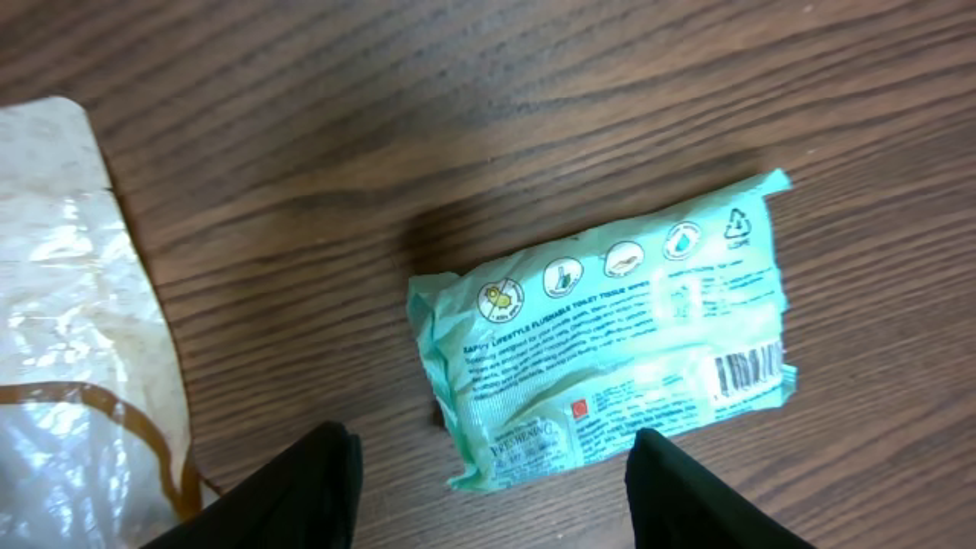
Which side would I find the barcode seen at (751, 368) on relative to my fingers, left or right?

Right

How far past the fingertips, in the pointing direction, is the packet seen at (601, 336)? Roughly is fine.

~2 in

Along the viewing direction, how far away is the barcode seen at (751, 368)? Roughly is fine.

~6 in

Please say whether the packet seen at (601, 336) lies to the right of the robot's hand.

Yes

